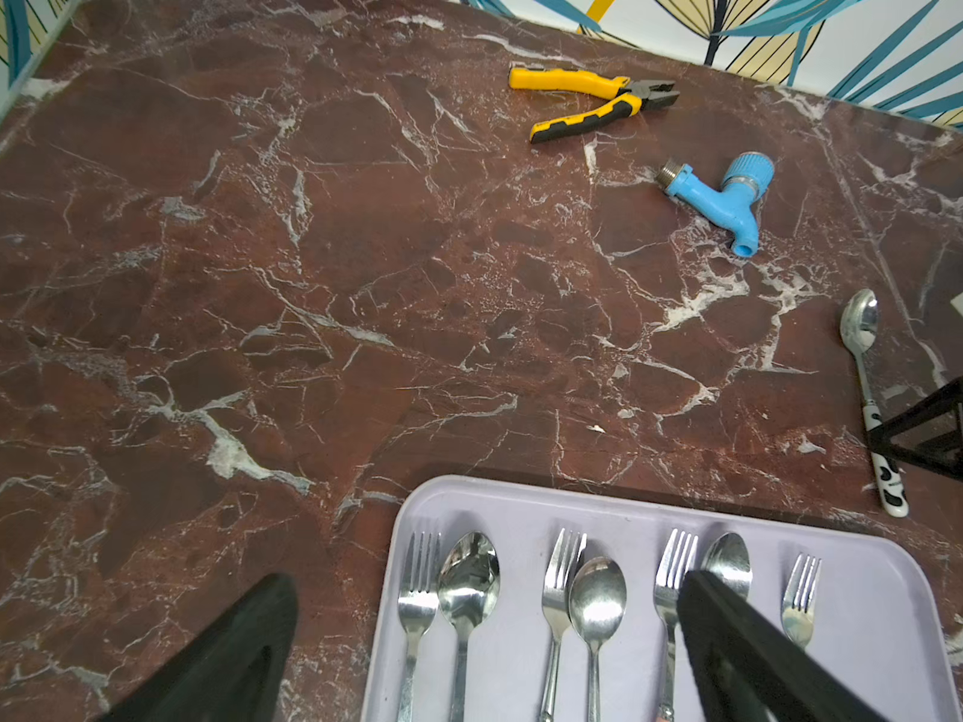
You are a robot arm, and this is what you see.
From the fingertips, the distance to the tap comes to three hundred ninety-three millimetres.
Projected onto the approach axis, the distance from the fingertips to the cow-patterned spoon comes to two hundred sixty-seven millimetres.
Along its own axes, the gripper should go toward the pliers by one hundred thirty millimetres to the right and one hundred thirteen millimetres up.
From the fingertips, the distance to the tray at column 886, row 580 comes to three hundred seventy millimetres.
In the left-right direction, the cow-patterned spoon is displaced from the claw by three hundred twenty-eight millimetres to the right.
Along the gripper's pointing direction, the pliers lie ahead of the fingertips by three hundred ninety-two millimetres.
